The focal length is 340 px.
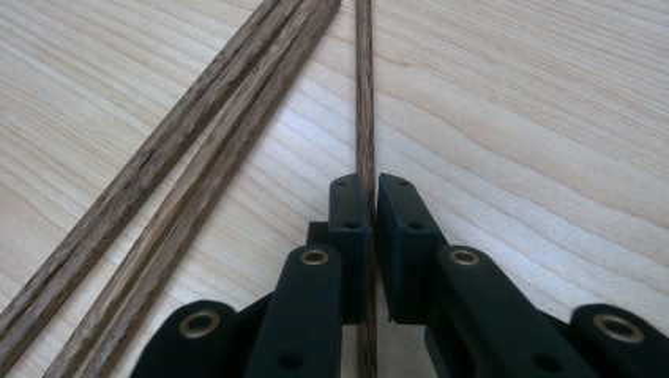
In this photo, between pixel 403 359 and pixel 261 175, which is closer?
pixel 403 359

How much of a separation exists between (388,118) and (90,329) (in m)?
0.12

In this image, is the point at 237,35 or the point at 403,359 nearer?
the point at 403,359

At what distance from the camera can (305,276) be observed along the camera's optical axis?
6.7cm

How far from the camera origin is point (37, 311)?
0.334ft

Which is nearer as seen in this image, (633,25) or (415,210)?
(415,210)

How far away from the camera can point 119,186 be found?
4.57 inches

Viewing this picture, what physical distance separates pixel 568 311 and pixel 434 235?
63 millimetres

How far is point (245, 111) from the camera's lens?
0.13 metres

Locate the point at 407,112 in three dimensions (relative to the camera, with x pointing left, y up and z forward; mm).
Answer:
(-28, 29, 129)

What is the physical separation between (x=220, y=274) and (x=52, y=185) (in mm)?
70

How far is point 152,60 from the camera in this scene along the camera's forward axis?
14.0 cm

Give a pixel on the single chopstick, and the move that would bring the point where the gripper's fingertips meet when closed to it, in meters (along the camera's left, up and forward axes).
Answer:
(363, 95), offset (-0.003, 0.045, 0.019)

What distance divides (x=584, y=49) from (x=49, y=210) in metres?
0.21

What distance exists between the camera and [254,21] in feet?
0.47

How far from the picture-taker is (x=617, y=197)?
116mm

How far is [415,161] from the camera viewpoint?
0.12m

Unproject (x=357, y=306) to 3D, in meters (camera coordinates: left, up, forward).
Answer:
(-0.006, -0.027, 0.080)
